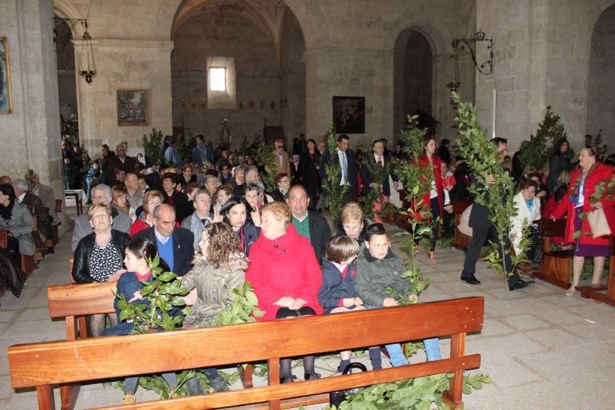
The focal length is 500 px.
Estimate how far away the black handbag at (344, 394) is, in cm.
310.4
